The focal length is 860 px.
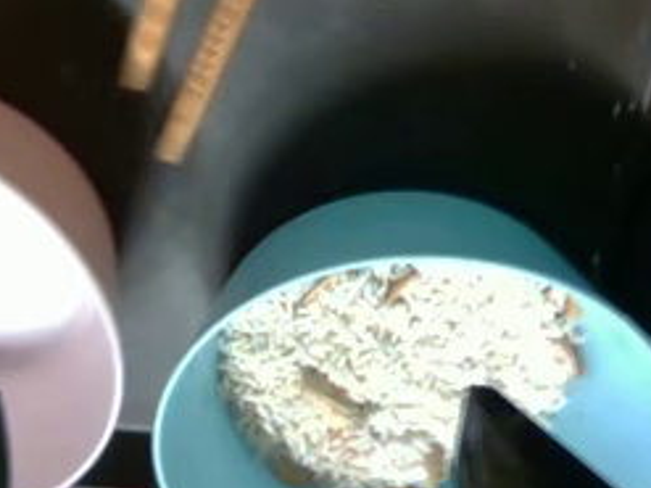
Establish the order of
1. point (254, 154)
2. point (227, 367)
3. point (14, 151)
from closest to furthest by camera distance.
1. point (14, 151)
2. point (254, 154)
3. point (227, 367)

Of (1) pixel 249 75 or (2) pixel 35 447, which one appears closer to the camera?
(1) pixel 249 75

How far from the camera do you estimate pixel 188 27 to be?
0.630 feet

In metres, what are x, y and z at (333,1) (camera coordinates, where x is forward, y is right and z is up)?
(0.190, 0.002, 0.055)

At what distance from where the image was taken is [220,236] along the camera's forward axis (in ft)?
0.74

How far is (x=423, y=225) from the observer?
0.19m

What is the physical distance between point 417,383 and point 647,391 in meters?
0.06

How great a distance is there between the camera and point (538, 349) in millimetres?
234

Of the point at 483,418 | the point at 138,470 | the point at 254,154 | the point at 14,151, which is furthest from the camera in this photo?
the point at 138,470

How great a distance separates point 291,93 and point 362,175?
28 millimetres

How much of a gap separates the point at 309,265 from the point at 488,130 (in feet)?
0.19

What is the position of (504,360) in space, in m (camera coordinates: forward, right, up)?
(0.237, 0.046, -0.030)

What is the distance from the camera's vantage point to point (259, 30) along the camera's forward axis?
0.19m

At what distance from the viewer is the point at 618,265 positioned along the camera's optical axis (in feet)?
0.76

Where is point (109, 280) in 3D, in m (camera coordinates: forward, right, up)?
(0.198, -0.051, -0.009)

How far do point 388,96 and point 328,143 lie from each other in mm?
19

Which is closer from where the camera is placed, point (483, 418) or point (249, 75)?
point (483, 418)

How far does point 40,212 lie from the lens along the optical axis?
168mm

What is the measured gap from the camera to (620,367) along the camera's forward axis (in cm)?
21.6

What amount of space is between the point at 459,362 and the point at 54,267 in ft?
0.37

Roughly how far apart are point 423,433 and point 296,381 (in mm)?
38

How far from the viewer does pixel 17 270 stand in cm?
23.1

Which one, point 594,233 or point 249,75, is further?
point 594,233
